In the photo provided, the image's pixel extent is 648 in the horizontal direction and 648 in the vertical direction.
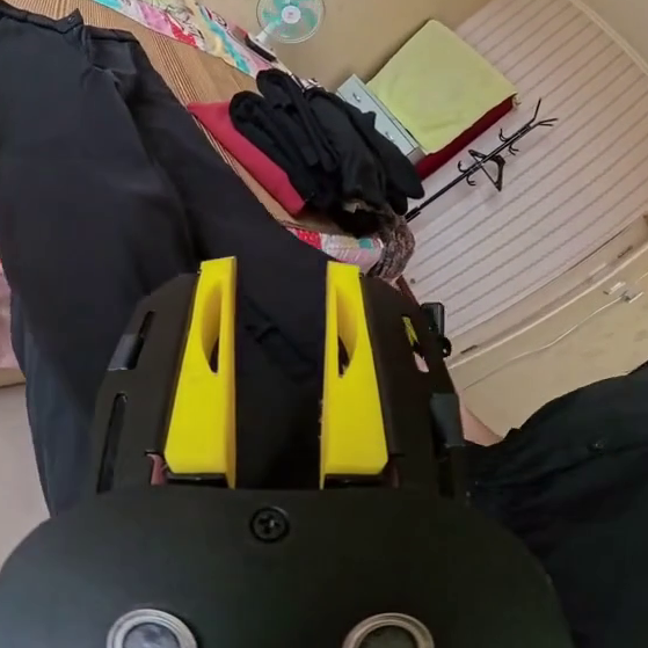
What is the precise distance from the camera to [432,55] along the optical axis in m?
2.211

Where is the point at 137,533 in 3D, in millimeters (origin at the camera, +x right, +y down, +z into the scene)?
(-31, 39, 46)

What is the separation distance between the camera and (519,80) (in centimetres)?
220.3

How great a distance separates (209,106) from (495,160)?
2.687 metres

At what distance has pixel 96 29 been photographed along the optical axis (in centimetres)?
45.2

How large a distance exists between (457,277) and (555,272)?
923 mm

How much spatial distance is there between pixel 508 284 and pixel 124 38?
10.206 ft

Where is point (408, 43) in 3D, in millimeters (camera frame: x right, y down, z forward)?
(881, -2539, 2260)

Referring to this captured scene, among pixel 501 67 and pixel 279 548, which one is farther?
pixel 501 67

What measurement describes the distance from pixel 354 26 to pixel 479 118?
1.302 meters

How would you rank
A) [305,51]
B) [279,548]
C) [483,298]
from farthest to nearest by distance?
[483,298], [305,51], [279,548]

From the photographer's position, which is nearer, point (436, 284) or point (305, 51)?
point (305, 51)

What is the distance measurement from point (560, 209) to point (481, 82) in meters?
1.299

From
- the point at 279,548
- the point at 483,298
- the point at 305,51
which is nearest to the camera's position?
the point at 279,548

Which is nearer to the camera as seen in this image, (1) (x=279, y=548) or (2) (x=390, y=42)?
(1) (x=279, y=548)

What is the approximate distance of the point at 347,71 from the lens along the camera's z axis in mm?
2368

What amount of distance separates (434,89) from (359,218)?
2.159 meters

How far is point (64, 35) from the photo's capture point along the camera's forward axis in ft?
1.222

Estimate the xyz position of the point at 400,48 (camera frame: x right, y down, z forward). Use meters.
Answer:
(0.812, -2.537, 2.327)

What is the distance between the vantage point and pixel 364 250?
1186mm

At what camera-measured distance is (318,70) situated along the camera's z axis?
221.6 centimetres

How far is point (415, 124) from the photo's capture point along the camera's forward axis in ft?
8.075

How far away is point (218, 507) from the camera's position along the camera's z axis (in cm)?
5.2
